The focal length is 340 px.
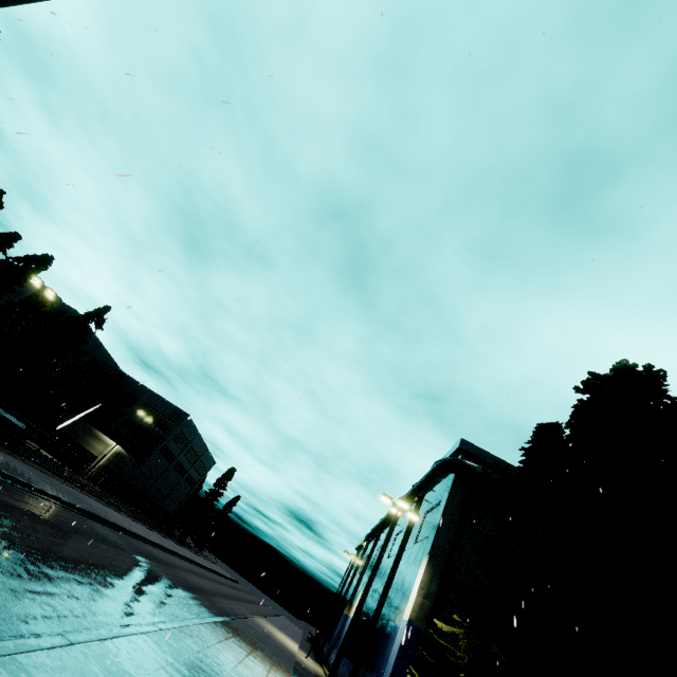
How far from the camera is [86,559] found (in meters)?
14.1

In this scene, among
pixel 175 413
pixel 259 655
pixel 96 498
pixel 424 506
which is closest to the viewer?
pixel 259 655

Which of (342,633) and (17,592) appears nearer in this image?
(17,592)

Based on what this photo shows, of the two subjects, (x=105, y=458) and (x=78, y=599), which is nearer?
(x=78, y=599)

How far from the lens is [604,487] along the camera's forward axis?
10.6 m

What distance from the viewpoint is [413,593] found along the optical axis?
60.3 ft

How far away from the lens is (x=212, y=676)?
34.8 feet

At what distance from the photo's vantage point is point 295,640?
41.0m

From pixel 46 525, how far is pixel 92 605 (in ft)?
22.2

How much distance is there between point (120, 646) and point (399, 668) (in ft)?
46.3

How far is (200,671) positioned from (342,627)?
37.8 metres

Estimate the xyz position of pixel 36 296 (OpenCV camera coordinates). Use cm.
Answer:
(-3850, -533, 4316)

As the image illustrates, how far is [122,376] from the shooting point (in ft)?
201

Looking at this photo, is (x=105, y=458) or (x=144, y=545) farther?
(x=105, y=458)

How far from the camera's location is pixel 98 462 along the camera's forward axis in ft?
141

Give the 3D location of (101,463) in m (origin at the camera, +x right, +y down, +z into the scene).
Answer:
(-31.07, 16.40, 44.28)

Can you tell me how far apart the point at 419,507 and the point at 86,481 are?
38.9m

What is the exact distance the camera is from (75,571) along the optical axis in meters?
11.9

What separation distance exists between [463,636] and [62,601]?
13.5 m

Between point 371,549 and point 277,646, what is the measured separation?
70.4ft

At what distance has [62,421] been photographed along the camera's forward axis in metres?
47.3

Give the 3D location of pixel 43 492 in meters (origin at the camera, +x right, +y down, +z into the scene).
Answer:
(-16.67, 8.71, 19.16)

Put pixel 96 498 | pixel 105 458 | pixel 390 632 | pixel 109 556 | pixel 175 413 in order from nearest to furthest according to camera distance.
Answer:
1. pixel 109 556
2. pixel 390 632
3. pixel 96 498
4. pixel 105 458
5. pixel 175 413
